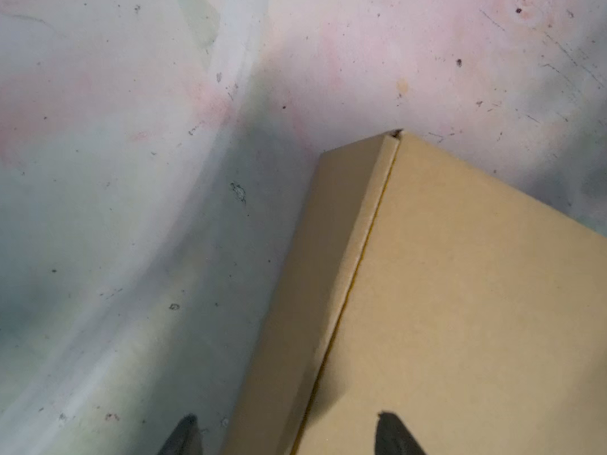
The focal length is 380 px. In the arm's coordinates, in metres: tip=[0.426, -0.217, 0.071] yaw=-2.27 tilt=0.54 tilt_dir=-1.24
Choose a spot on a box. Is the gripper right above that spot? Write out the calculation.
Box: at (457, 311)
Where the gripper would land: (237, 346)
Gap right in the picture ≈ 0.059 m
Gap up in the picture ≈ 0.021 m
Picture right, in the arm's axes = (cos(yaw), sin(yaw)) = (cos(-2.27), sin(-2.27)) = (-0.644, -0.765)
Picture up, in the arm's axes = (-sin(yaw), cos(yaw)) = (0.765, -0.644)
Move = gap right × picture right + gap up × picture up = 0.059 × (-0.644, -0.765) + 0.021 × (0.765, -0.644) = (-0.022, -0.059) m
Target = tip + move = (0.426, -0.217) + (-0.022, -0.059) = (0.404, -0.276) m
Distance to move = √((-0.022)² + (-0.059)²) = 0.063 m
Lined up (within 0.02 m)? 0.063 ≥ 0.02, so no
